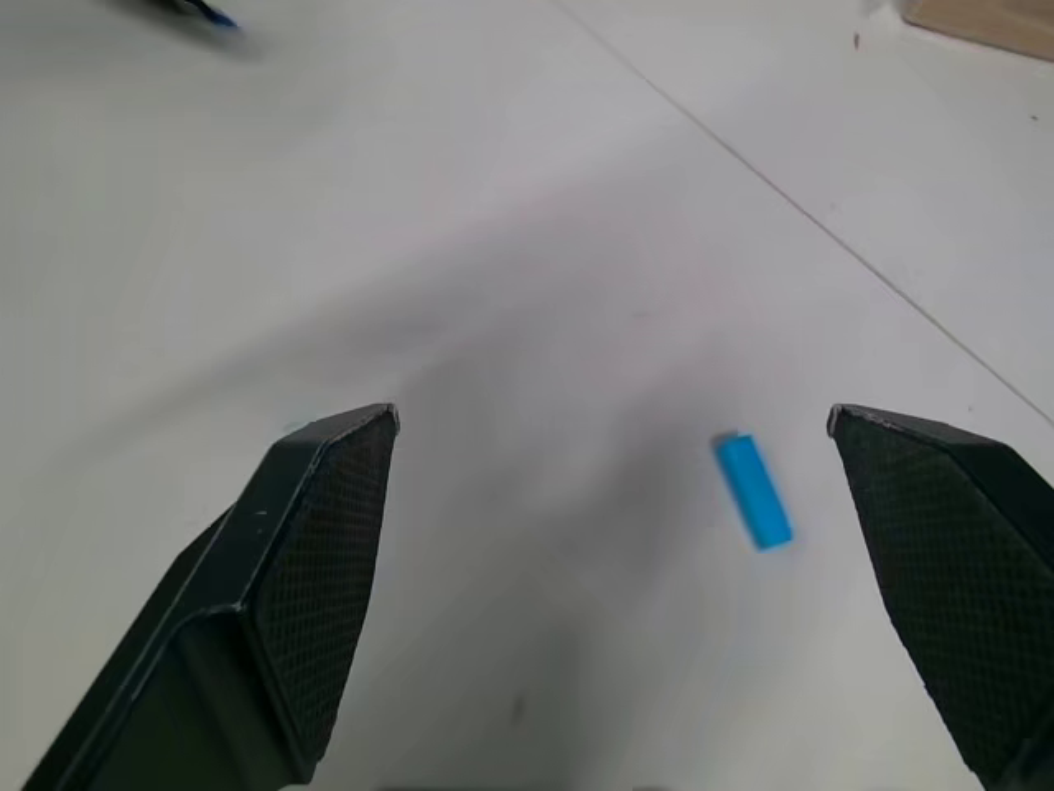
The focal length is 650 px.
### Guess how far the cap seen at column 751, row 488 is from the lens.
About 18.3cm from the camera.

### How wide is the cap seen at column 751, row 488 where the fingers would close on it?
1.3cm

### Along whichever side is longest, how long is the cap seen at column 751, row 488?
It comes to about 3.7cm.

